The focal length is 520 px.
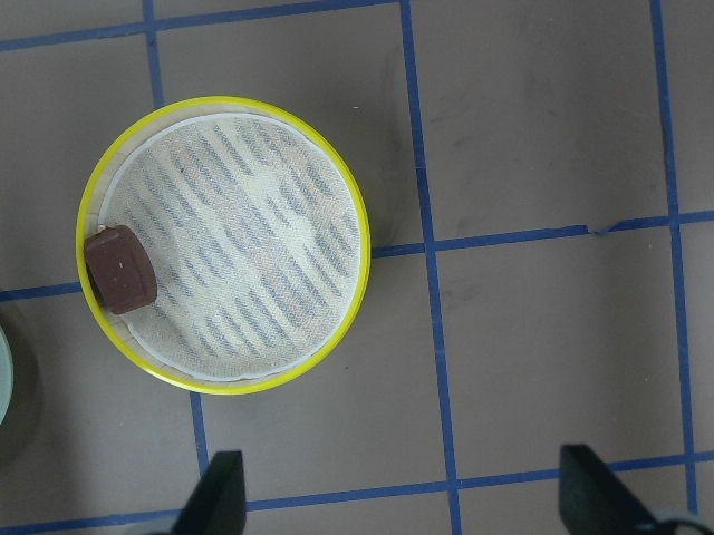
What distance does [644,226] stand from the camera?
1.639 feet

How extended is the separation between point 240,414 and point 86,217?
235 millimetres

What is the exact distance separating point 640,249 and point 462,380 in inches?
8.44

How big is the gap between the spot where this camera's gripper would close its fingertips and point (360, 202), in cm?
24.4

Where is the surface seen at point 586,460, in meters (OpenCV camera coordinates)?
(0.058, 0.050, 0.133)

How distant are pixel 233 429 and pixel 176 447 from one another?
60 mm

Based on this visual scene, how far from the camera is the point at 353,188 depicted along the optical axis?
0.375 meters

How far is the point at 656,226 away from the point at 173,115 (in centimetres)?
44.5

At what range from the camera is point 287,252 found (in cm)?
43.3

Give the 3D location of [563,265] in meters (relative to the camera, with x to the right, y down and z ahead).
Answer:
(0.198, -0.002, 0.502)

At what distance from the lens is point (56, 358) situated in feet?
1.672

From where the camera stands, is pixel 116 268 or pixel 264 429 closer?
pixel 116 268

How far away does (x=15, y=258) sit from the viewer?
0.504 m

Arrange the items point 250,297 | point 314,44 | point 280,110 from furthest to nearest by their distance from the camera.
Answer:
point 314,44
point 250,297
point 280,110

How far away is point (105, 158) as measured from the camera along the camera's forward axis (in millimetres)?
393

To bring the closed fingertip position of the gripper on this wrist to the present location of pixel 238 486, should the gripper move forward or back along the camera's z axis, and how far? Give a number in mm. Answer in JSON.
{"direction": "back", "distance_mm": 21}

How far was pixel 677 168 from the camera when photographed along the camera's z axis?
49.6cm

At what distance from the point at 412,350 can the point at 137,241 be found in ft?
0.877

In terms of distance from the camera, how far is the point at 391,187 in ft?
1.632

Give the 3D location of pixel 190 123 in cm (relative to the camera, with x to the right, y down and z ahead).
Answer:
(-12.9, -11.1, 39.7)

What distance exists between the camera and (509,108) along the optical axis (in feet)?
1.616

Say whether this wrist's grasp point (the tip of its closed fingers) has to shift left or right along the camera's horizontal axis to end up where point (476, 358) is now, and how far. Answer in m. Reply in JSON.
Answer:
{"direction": "right", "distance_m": 0.103}

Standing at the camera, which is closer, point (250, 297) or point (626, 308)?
point (250, 297)

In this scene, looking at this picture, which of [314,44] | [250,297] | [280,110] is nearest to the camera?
[280,110]

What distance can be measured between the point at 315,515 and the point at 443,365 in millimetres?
199

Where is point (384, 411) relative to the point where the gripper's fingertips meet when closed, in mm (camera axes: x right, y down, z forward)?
(13, 85, 352)
